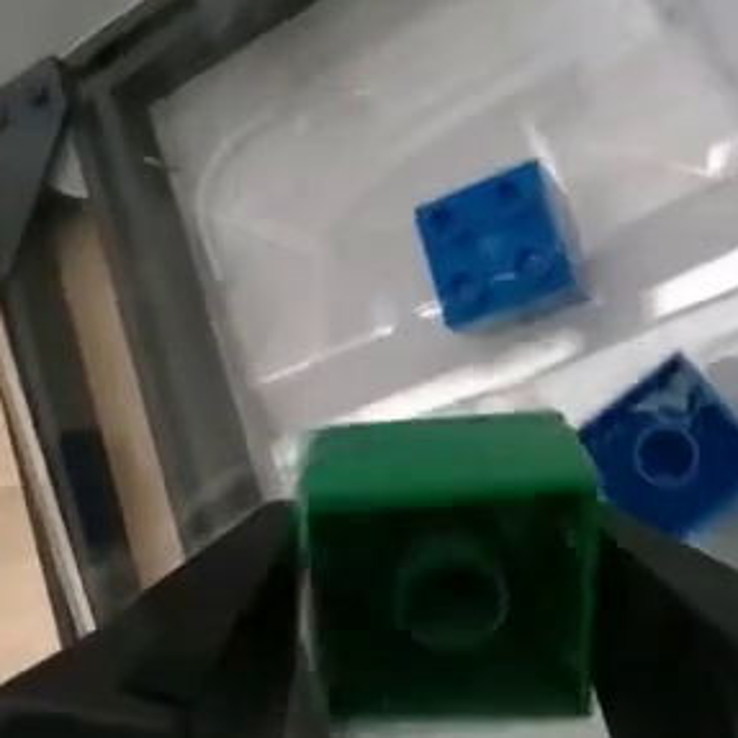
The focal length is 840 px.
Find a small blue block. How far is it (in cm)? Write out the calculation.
Pixel: (492, 227)
Opposite edges: (431, 266), (569, 227)
Apparent size = sqrt((569 - 431)^2 + (266 - 227)^2) = 143 px
Real size ≈ 3.3 cm
Depth = focal length * real size / apparent size = 840 * 3.3 / 143 = 19.4 cm
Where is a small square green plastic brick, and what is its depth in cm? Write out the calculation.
Pixel: (451, 513)
Opposite edges: (311, 569), (596, 562)
Apparent size = sqrt((596 - 311)^2 + (569 - 562)^2) = 285 px
Real size ≈ 3.0 cm
Depth = focal length * real size / apparent size = 840 * 3.0 / 285 = 8.8 cm
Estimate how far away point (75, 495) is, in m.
0.270
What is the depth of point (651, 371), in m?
0.203
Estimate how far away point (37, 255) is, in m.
0.278
